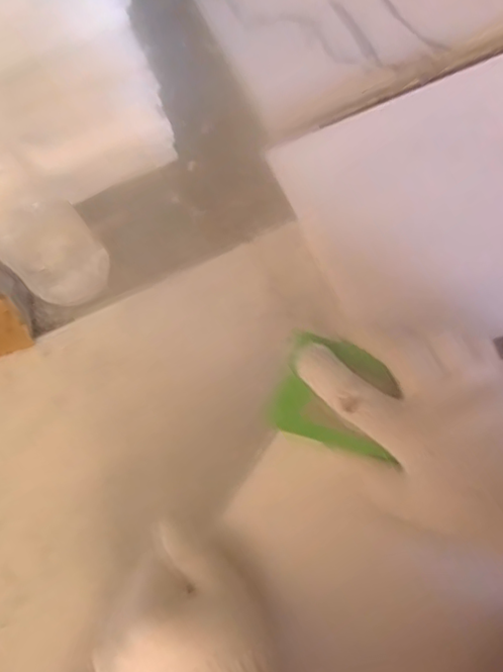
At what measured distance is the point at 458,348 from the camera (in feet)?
1.138

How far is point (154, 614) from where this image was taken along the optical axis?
14.21 inches

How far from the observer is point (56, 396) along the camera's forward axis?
509 millimetres

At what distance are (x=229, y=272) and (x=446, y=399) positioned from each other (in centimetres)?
23.9

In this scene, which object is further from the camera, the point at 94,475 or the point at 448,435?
the point at 94,475

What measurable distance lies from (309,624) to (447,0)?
0.545 m

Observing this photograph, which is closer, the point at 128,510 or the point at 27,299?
the point at 128,510

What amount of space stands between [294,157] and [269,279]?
0.371 ft

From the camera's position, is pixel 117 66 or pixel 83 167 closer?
pixel 117 66

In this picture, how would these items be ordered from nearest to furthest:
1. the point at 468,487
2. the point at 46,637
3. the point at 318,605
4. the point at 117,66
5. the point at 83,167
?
1. the point at 468,487
2. the point at 318,605
3. the point at 46,637
4. the point at 117,66
5. the point at 83,167

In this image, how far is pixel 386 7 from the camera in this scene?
0.594m

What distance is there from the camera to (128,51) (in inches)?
19.57

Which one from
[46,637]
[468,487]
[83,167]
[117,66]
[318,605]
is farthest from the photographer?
[83,167]

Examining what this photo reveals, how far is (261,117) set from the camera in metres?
0.586

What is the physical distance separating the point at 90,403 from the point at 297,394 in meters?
0.202

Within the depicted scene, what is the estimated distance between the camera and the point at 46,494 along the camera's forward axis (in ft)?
1.574

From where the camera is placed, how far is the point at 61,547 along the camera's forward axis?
463 mm

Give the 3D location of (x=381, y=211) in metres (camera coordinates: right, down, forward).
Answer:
(0.108, -0.098, 0.512)

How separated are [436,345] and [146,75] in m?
0.317

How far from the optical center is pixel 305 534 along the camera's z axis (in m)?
0.377

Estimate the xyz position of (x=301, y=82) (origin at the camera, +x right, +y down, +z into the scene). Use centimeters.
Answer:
(5.0, -22.3, 58.8)

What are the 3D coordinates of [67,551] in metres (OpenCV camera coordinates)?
(-0.122, 0.150, 0.461)

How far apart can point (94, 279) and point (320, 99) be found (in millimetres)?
249
